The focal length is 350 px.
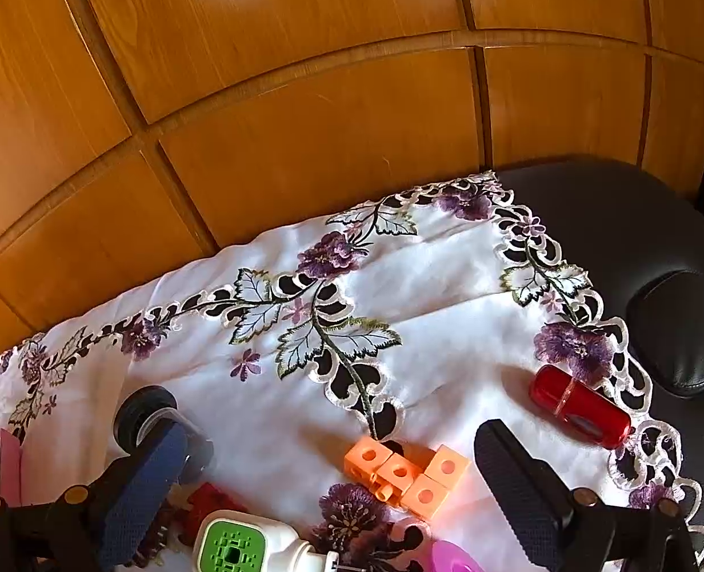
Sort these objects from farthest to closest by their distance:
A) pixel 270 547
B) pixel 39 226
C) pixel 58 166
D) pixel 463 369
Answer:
pixel 39 226 → pixel 58 166 → pixel 463 369 → pixel 270 547

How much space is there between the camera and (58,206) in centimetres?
31.9

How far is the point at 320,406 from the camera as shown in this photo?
0.732 ft

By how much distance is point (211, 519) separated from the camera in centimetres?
14.2

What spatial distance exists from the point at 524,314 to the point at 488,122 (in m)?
0.281

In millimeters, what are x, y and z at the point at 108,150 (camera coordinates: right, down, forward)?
(-267, -160, 303)

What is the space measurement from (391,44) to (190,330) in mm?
357

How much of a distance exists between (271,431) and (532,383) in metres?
0.170

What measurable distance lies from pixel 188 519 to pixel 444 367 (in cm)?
19.5

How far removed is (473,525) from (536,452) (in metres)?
0.056

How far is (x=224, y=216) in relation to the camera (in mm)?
404

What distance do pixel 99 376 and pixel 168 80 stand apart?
313 mm

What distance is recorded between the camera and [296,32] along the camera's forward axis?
0.933 feet

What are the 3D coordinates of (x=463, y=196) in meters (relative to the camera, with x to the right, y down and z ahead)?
(0.116, -0.094, 0.346)

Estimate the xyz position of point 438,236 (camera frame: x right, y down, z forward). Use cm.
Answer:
(7.8, -4.6, 31.1)

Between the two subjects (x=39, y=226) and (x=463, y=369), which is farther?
(x=39, y=226)

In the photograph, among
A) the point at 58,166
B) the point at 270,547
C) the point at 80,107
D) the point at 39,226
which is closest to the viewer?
the point at 270,547

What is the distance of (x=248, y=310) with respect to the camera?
29.6 cm

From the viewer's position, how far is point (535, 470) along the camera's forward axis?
0.240ft

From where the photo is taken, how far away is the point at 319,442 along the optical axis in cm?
20.4

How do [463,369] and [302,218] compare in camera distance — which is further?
[302,218]

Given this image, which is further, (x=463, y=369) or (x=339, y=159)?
(x=339, y=159)

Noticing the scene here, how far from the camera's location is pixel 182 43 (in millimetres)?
258
